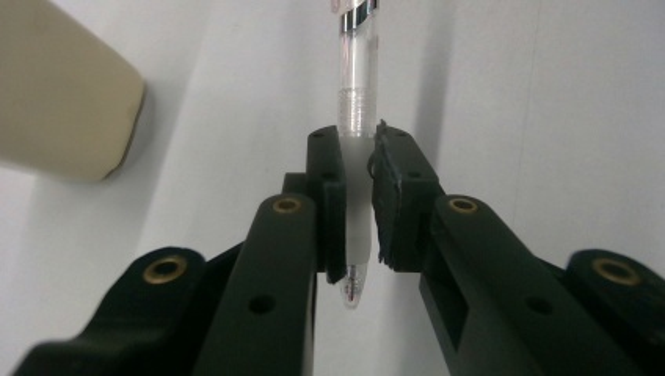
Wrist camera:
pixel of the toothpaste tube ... Not in the image.
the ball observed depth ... Ball not found.
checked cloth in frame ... NO.
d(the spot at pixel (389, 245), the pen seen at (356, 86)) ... 44 mm.
